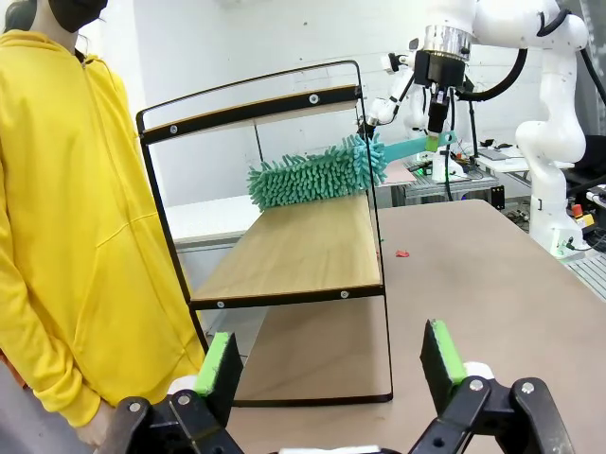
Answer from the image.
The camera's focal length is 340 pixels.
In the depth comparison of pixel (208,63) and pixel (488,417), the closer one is pixel (488,417).
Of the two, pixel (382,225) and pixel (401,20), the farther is pixel (401,20).
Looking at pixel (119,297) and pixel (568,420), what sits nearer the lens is pixel (568,420).
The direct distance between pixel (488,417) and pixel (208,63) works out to 312.4 cm.
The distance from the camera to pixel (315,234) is 47.6 cm.
